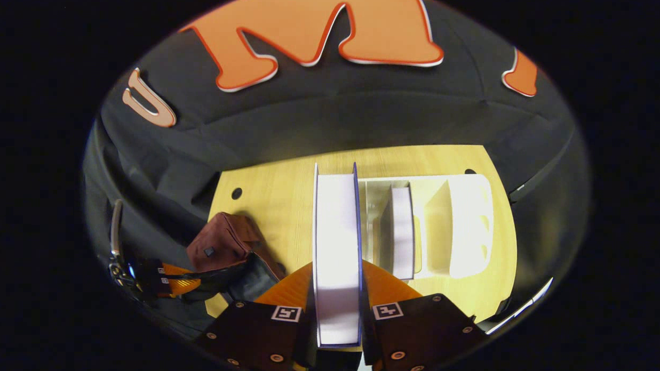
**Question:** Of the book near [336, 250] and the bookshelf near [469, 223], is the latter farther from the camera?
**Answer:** Yes.

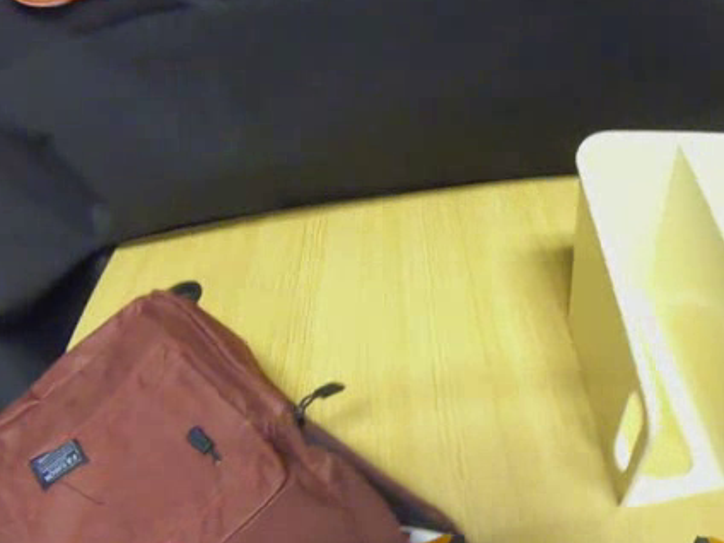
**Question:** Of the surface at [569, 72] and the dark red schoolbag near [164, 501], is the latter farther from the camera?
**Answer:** No.

